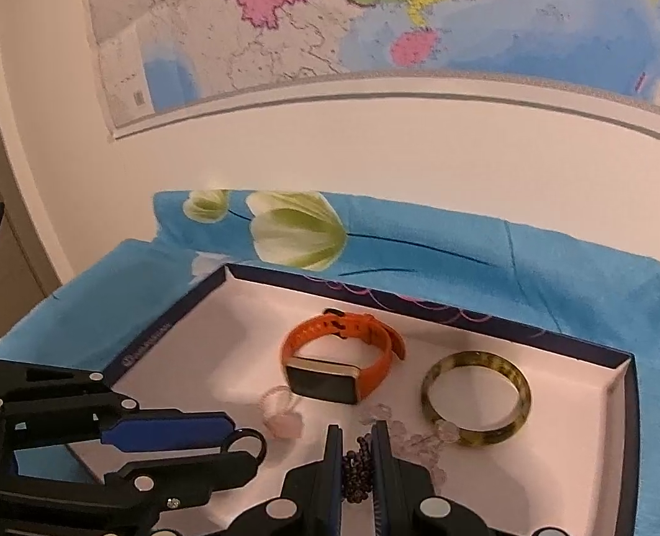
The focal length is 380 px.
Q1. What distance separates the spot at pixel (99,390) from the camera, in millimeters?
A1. Approx. 148 mm

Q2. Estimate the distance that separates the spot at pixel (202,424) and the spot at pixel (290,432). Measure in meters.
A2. Approx. 0.057 m

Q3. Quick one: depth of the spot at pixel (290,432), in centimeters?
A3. Approx. 18.8 cm

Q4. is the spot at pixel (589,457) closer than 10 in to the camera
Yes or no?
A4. Yes

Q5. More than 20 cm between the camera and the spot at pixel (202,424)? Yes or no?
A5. No

